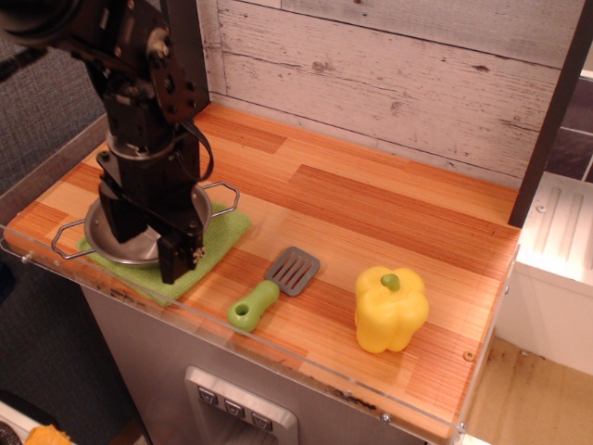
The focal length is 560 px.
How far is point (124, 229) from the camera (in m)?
0.419
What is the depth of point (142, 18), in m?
0.268
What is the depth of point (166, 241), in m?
0.364
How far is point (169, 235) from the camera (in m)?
0.373
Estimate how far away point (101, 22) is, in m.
0.250
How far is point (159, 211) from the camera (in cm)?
36.2
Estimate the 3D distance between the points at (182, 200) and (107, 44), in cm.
12.9
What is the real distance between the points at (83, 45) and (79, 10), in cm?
3.2
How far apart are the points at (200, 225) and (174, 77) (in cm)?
9.5
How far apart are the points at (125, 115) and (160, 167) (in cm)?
4.2
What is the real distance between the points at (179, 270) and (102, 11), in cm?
19.7
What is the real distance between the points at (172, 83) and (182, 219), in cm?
8.8
